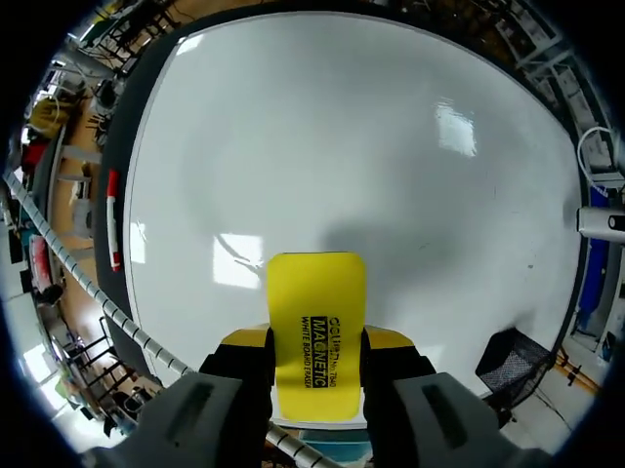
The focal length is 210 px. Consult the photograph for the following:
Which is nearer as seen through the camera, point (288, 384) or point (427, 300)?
point (288, 384)

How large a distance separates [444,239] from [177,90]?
1.182 feet

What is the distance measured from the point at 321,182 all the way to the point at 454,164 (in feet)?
0.457

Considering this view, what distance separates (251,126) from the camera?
0.553 feet

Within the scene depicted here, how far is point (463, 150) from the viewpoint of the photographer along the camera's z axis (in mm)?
165

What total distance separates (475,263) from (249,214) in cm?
23.7

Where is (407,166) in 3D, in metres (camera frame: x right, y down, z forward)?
(0.083, -0.067, 0.169)

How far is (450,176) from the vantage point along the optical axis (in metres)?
0.168

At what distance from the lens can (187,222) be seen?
0.583 ft

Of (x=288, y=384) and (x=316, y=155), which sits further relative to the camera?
(x=316, y=155)

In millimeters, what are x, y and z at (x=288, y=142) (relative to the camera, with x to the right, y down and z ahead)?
(-26, -86, 170)

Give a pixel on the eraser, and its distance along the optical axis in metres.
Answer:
(314, 332), 0.091 metres

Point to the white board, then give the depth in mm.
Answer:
[342,146], 169 mm

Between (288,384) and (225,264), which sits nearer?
(288,384)

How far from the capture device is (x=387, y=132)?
166mm

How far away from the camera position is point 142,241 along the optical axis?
181 millimetres

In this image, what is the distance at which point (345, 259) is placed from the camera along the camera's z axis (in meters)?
0.095

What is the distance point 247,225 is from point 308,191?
6.2cm

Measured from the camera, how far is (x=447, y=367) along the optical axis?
0.186 metres
